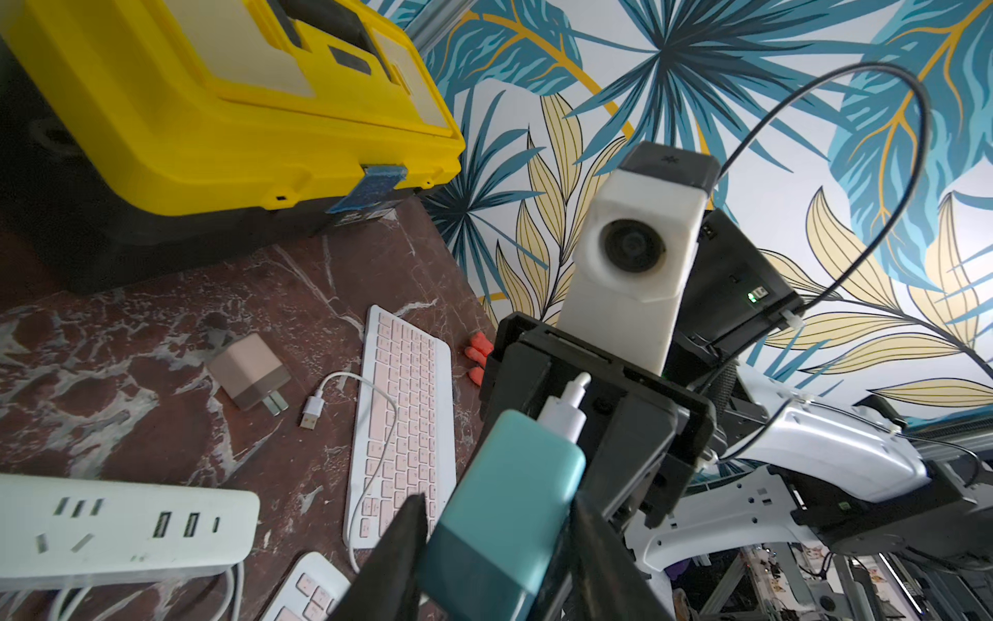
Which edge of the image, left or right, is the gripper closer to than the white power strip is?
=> Right
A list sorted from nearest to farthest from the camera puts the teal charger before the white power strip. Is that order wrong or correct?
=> Correct
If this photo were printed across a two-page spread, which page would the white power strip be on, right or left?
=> Left
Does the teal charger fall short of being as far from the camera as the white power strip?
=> Yes
